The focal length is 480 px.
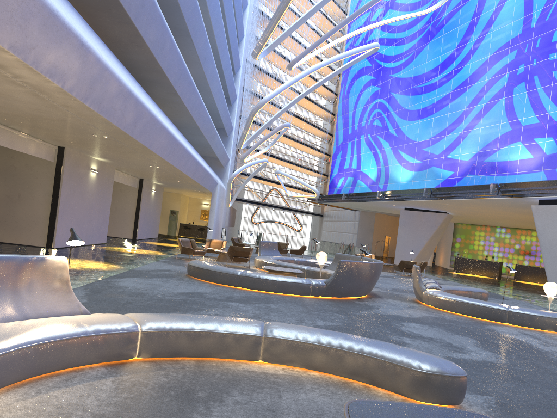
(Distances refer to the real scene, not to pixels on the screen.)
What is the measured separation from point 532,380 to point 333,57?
2244cm

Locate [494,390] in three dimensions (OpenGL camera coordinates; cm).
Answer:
(247, -189, -553)

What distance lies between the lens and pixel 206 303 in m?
8.98

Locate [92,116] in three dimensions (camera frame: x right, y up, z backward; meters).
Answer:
(-3.93, 2.31, -10.20)

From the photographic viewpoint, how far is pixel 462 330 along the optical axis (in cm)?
947

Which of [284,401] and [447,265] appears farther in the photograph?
[447,265]

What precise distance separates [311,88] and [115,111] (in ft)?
64.1

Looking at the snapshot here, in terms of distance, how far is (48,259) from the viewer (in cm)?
496

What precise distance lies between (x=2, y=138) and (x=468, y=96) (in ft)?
75.5

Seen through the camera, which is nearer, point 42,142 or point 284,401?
point 284,401

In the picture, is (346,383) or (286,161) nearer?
(346,383)

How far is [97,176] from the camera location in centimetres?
1942

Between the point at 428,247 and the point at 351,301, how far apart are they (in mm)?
23474

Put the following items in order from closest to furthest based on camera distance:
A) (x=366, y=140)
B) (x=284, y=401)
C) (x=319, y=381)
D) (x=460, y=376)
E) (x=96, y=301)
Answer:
(x=284, y=401)
(x=460, y=376)
(x=319, y=381)
(x=96, y=301)
(x=366, y=140)

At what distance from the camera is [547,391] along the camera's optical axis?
5.75m

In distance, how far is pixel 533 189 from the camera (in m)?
20.8

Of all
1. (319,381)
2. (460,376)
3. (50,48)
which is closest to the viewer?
(460,376)

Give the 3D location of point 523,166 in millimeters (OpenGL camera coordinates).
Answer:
(11389, 2725, -22405)

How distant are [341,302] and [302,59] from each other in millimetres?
14474

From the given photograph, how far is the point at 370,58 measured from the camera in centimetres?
3793

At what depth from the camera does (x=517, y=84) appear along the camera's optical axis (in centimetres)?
2332

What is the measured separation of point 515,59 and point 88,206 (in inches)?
826

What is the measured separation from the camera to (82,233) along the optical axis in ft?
61.1
